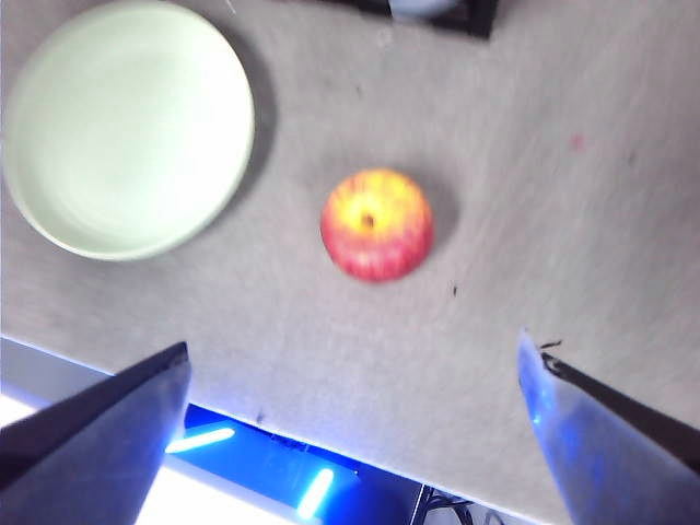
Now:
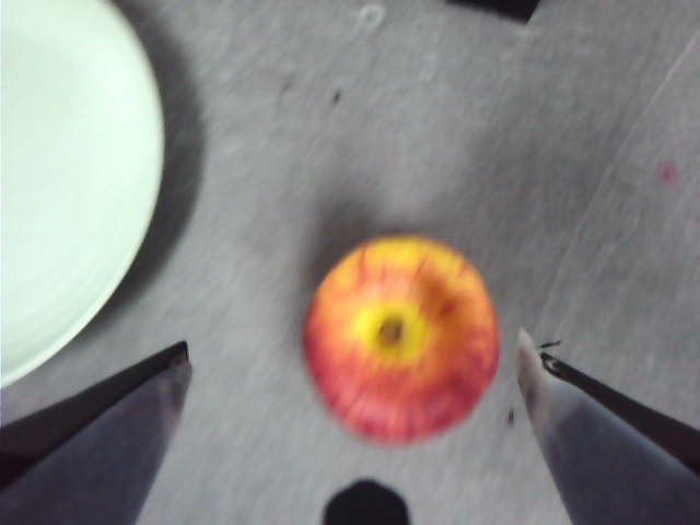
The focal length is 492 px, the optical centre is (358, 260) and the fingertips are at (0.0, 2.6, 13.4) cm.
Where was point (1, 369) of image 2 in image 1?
[154, 241]
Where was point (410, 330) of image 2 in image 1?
[377, 217]
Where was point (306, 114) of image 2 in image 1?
[339, 101]
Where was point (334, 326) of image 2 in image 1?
[334, 214]
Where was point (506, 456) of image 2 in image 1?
[450, 313]
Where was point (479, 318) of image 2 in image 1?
[415, 210]
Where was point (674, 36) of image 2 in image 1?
[591, 46]
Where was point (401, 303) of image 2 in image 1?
[373, 202]
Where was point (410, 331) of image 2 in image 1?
[377, 217]
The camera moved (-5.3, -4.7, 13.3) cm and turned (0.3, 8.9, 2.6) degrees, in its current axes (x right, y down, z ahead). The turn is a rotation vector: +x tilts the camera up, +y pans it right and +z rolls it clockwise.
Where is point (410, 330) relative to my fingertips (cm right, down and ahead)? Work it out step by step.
Same point in image 1: (377, 217)
Lens distortion: small
Without the rotation = (377, 217) rotated by (-0.3, -8.9, -2.6) degrees = (298, 220)
Disparity in x = 298 - 410 = -112 px
Pixels from centre = 298 - 358 = -60 px
Depth = (focal length × move right - pixels from centre × move ahead) / disparity = (492 × (-5.3) - (-60) × 13.3) / (-112) = (-2607.6 - (-798)) / (-112) = -1809.6 / (-112) = 16.2 cm
Right of the camera = (x - centre x) × depth / focal length = (410 - 358) × 16.2 / 492 = 1.7 cm
Down from the camera = (y - centre y) × depth / focal length = (330 - 260) × 16.2 / 492 = 2.3 cm
From the fingertips = (right, down, depth) - fingertips = (1.7, 2.3, 16.2) - (0.0, 2.6, 13.4) = (1.7, -0.3, 2.8) cm
Between the fingers? no
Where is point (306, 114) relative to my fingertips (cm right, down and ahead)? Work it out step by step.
Same point in image 1: (339, 101)
Lens distortion: small
Without the rotation = (339, 101) rotated by (-0.3, -8.9, -2.6) degrees = (254, 104)
Disparity in x = 254 - 306 = -52 px
Pixels from centre = 254 - 358 = -104 px
Depth = (focal length × move right - pixels from centre × move ahead) / disparity = (492 × (-5.3) - (-104) × 13.3) / (-52) = (-2607.6 - (-1383.2)) / (-52) = -1224.4 / (-52) = 23.5 cm
Right of the camera = (x - centre x) × depth / focal length = (306 - 358) × 23.5 / 492 = -2.5 cm
Down from the camera = (y - centre y) × depth / focal length = (114 - 260) × 23.5 / 492 = -7.0 cm
From the fingertips = (right, down, depth) - fingertips = (-2.5, -7.0, 23.5) - (0.0, 2.6, 13.4) = (-2.5, -9.6, 10.1) cm
Between the fingers? no
